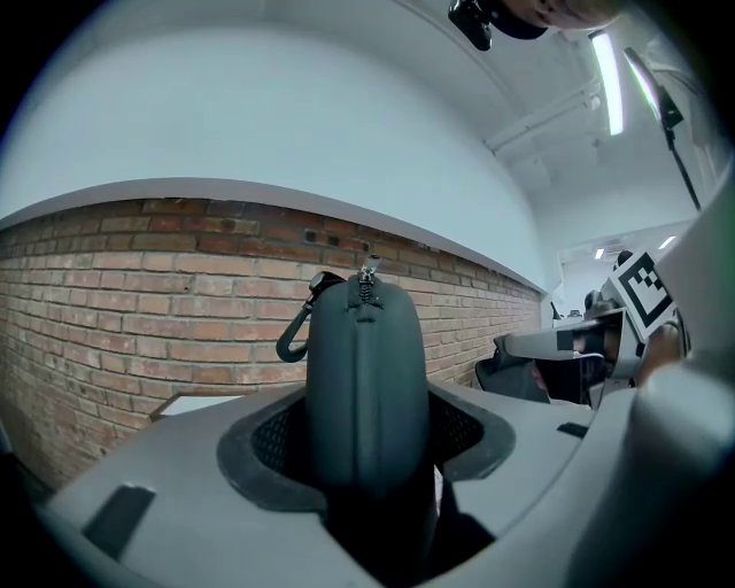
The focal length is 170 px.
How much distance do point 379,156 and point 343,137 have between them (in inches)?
5.25

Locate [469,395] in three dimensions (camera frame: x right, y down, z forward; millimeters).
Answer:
(56, 52, 78)

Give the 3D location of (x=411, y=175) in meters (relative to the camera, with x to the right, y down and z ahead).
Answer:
(0.170, -0.458, 0.552)

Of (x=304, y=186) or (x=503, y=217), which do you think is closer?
(x=304, y=186)

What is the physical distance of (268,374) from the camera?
42.3cm

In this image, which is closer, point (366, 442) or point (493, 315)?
point (366, 442)

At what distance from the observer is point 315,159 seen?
1.257ft

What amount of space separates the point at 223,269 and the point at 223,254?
42mm

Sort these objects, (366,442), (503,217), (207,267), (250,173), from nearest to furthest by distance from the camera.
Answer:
(366,442) → (250,173) → (207,267) → (503,217)

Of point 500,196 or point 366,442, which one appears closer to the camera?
point 366,442

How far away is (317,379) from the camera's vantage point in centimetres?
7.6

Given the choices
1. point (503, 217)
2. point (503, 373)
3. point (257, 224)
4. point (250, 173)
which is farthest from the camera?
point (503, 217)

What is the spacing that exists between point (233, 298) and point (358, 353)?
47.8cm

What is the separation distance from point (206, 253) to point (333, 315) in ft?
1.712

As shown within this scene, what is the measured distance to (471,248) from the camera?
2.280 feet

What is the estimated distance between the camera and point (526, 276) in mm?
1138

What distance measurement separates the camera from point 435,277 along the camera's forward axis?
76.3 cm

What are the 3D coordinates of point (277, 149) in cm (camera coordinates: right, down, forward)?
(-22.5, -38.1, 33.4)

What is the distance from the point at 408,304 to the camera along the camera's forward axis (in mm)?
93

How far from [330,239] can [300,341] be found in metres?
0.331

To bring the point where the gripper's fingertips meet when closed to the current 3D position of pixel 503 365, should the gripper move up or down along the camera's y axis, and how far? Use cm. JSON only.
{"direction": "down", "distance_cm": 29.4}

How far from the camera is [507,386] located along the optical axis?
67.1 cm

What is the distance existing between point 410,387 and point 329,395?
37 millimetres

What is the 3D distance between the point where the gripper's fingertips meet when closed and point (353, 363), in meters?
0.047

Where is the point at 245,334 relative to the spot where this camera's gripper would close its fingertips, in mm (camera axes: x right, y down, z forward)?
(-330, 43, 296)

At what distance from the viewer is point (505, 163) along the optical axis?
4.569 feet

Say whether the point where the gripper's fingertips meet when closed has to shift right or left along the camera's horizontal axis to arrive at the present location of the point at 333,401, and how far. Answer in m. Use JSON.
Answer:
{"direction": "left", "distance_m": 0.022}
